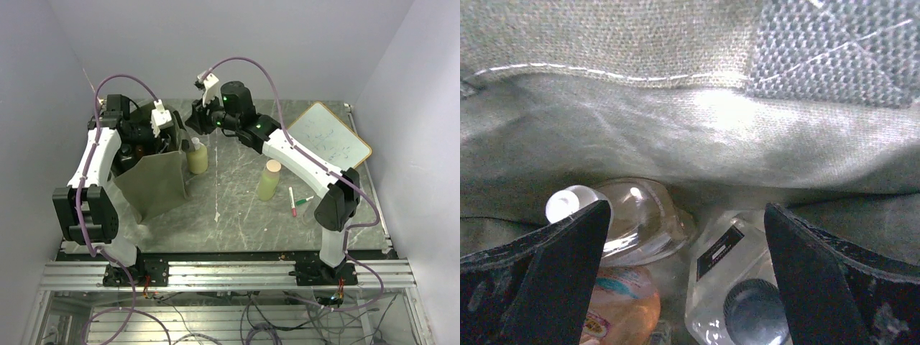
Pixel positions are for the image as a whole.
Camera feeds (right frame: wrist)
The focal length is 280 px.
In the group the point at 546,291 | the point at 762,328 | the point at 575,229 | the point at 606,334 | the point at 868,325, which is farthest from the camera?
the point at 606,334

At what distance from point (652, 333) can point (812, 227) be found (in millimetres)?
218

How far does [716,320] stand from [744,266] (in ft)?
0.11

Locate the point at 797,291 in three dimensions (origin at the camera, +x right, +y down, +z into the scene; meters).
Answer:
(0.039, 0.042, 0.101)

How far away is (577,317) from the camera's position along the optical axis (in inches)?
4.14

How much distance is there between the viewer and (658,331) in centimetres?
27.1

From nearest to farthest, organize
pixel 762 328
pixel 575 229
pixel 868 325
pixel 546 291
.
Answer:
pixel 868 325
pixel 546 291
pixel 575 229
pixel 762 328

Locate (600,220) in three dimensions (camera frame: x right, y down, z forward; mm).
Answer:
(-41, 21, 129)

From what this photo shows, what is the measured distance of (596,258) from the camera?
0.13 metres

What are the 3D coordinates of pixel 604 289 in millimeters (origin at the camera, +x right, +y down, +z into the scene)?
(-61, 83, 203)

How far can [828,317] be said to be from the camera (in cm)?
7.9

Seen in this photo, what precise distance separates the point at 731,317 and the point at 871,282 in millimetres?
98

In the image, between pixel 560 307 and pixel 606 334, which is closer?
pixel 560 307

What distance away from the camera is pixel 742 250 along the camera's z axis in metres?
0.17

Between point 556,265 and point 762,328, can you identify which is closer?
point 556,265

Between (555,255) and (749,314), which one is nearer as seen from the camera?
(555,255)

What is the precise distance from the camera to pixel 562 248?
0.308 ft

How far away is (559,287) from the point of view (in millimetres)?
92

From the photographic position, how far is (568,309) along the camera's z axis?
0.10 meters

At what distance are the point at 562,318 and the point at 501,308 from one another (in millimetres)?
35

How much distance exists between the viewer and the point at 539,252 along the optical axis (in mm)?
82

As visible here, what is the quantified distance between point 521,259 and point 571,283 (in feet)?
0.11

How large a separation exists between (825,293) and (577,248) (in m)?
0.09
